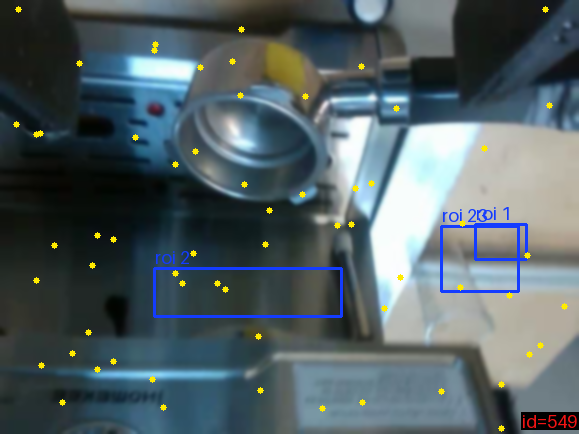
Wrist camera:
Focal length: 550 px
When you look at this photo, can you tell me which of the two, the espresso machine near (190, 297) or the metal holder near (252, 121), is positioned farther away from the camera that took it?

espresso machine

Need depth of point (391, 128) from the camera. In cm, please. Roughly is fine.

37

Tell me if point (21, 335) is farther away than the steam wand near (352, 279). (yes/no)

no

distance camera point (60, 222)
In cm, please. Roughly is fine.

40

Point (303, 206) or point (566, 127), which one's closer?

point (566, 127)

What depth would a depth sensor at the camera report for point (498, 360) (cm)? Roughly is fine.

70

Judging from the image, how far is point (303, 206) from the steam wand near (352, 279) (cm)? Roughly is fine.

7

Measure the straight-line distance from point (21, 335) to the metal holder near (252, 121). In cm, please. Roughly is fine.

12

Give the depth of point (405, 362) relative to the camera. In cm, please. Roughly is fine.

23

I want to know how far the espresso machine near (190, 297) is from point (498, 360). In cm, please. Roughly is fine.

50

